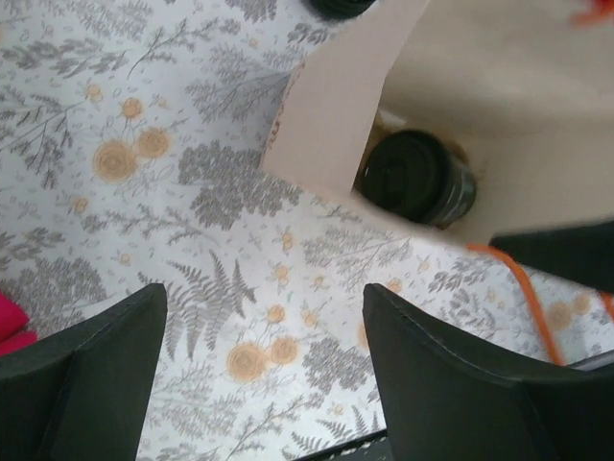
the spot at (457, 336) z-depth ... 97 millimetres
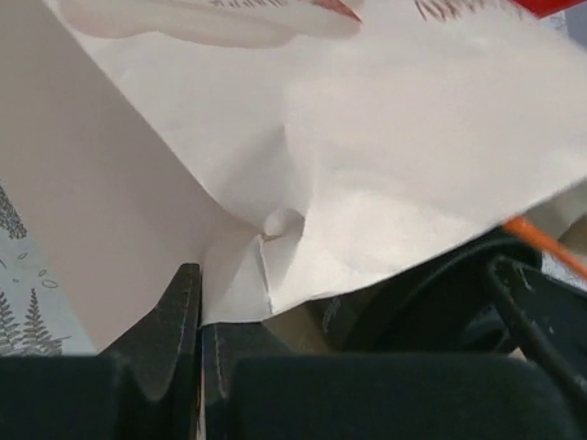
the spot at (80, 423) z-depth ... 31 millimetres
